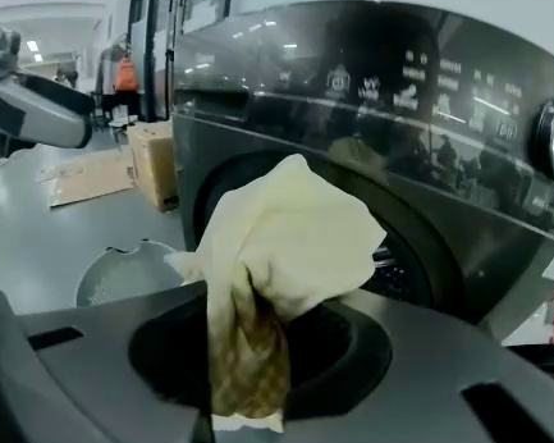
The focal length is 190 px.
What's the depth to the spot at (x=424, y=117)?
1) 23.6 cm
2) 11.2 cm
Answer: 2)
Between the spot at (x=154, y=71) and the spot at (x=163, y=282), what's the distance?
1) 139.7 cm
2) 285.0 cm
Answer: 2)
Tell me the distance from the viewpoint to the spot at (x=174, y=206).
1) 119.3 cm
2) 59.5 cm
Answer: 1)
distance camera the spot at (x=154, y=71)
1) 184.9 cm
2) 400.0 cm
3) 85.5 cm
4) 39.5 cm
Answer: 1)
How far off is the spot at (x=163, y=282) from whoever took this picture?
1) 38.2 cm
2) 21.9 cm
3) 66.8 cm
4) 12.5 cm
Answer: 3)
